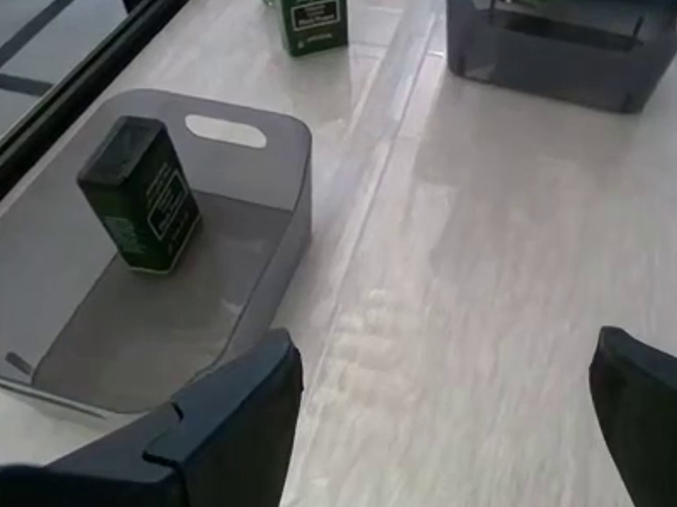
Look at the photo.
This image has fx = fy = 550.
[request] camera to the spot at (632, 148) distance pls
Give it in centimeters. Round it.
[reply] Approx. 45 centimeters.
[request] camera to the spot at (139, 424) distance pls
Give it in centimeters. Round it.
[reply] Approx. 7 centimeters.
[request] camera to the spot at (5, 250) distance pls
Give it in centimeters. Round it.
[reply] Approx. 34 centimeters.
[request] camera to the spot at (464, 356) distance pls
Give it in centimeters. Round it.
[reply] Approx. 35 centimeters.
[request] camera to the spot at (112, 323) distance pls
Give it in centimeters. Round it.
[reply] Approx. 38 centimeters.
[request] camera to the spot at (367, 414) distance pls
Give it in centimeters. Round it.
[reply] Approx. 33 centimeters.
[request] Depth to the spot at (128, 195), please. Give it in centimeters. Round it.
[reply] Approx. 35 centimeters.
